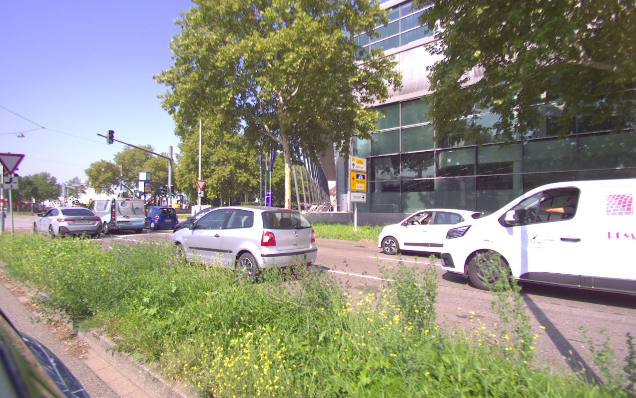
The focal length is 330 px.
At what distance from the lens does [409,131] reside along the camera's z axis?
3011 centimetres

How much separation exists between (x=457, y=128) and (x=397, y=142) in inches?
664

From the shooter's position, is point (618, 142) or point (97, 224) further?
point (618, 142)

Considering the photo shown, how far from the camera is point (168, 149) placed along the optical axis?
2677 centimetres

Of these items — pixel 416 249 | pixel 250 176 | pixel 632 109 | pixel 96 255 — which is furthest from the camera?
pixel 250 176

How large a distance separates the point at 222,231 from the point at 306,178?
1838 inches

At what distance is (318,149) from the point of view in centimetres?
2298

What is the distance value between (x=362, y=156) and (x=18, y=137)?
33.5 m

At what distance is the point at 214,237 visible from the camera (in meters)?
6.71

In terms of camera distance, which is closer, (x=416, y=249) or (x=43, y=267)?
(x=43, y=267)

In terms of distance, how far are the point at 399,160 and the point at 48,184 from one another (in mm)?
89105

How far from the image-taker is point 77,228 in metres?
13.9

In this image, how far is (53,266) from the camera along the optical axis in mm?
6160

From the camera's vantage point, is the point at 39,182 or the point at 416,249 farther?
the point at 39,182

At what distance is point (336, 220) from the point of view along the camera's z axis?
2961 centimetres

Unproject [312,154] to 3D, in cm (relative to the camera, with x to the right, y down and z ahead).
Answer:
(-5, -298, 2308)

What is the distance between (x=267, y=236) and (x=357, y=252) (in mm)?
6498

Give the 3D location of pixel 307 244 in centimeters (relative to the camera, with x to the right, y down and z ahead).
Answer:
(-11, 89, 652)

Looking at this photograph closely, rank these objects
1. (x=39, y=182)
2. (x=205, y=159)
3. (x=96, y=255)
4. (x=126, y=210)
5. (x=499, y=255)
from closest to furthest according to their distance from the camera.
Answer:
(x=499, y=255) < (x=96, y=255) < (x=126, y=210) < (x=205, y=159) < (x=39, y=182)

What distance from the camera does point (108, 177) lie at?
254 ft

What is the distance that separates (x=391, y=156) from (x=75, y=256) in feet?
73.0

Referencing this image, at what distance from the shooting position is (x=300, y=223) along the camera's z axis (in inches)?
262

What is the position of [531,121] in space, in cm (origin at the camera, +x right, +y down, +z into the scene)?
(1001, -341, 1518)
